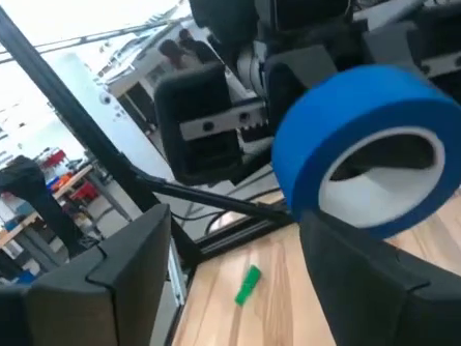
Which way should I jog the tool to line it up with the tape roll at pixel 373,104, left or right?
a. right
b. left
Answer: a
